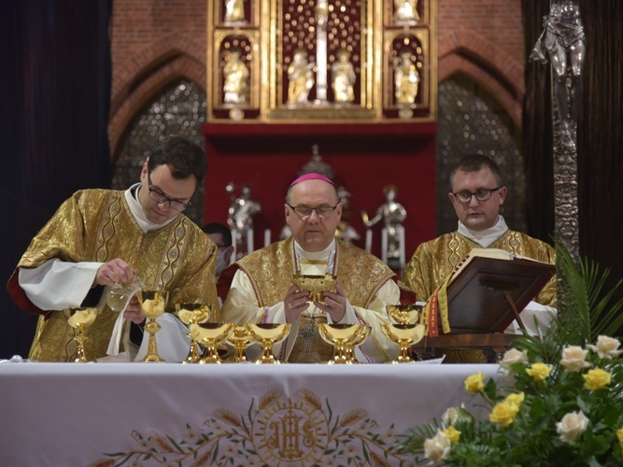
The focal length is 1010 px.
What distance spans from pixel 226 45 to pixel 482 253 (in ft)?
17.5

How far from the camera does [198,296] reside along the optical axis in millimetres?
3977

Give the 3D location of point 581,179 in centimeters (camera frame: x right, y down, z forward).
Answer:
(203, -40, 760)

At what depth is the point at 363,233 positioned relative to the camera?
9.40 metres

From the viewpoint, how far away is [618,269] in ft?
23.7

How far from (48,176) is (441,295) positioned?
3.80 metres

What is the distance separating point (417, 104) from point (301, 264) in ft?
15.4

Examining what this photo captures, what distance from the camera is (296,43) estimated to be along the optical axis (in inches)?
347

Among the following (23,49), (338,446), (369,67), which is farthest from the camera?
(369,67)

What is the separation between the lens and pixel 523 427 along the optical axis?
2433 mm

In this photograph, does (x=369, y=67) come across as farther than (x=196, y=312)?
Yes

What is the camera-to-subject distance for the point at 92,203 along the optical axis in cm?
406

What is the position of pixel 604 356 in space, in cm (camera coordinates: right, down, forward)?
(74, 31, 256)

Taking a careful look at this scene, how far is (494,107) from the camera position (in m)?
10.7

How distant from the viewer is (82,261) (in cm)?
381

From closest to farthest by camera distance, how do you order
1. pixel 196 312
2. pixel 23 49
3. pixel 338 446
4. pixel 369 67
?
pixel 338 446
pixel 196 312
pixel 23 49
pixel 369 67

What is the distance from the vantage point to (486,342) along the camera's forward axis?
3455 mm

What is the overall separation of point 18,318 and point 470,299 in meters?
3.45

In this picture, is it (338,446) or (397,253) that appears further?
(397,253)

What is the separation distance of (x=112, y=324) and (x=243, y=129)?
4.89m

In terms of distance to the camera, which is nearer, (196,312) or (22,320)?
(196,312)

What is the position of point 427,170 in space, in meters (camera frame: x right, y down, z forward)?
(1.06, -0.58, 9.28)

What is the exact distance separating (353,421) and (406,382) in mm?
187
